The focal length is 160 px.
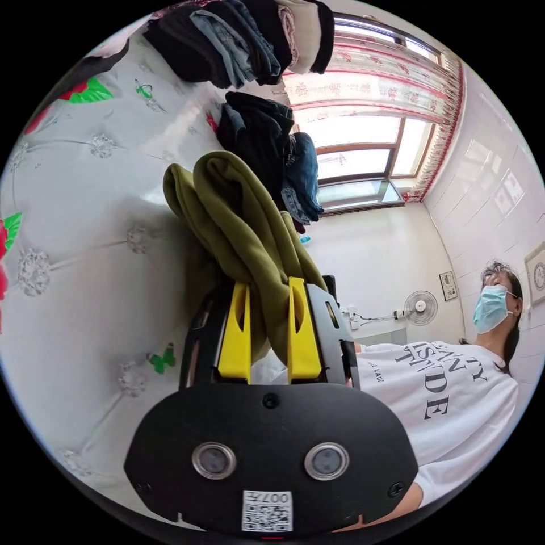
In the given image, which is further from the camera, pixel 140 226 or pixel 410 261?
pixel 410 261

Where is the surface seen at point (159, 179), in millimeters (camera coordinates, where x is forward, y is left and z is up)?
(179, 177, 149)

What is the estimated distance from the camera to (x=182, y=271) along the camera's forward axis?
0.718ft

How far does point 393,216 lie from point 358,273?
135.9 centimetres

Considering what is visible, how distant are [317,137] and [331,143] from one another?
270mm

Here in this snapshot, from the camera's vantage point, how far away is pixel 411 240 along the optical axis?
2205 mm

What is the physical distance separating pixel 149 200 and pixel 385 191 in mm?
3671

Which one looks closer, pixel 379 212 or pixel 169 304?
pixel 169 304

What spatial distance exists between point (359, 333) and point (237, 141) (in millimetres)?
2741

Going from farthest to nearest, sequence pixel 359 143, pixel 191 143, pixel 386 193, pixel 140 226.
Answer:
pixel 386 193
pixel 359 143
pixel 191 143
pixel 140 226

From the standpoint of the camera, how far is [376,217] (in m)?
2.480

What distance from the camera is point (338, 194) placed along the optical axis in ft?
8.821

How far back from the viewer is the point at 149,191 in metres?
0.161

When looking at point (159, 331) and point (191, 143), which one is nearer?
point (159, 331)

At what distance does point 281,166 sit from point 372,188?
2975mm

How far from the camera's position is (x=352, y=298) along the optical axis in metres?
2.413

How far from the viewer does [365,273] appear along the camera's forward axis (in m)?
2.418

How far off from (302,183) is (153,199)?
2.071 feet

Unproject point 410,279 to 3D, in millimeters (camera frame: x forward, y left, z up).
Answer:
(2130, -2318, -33)

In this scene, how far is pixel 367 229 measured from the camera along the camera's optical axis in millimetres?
2522

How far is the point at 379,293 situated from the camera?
89.64 inches

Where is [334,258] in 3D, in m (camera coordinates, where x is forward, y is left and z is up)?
(2.638, -1.037, 0.321)

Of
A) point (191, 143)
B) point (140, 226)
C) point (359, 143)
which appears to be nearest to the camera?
point (140, 226)
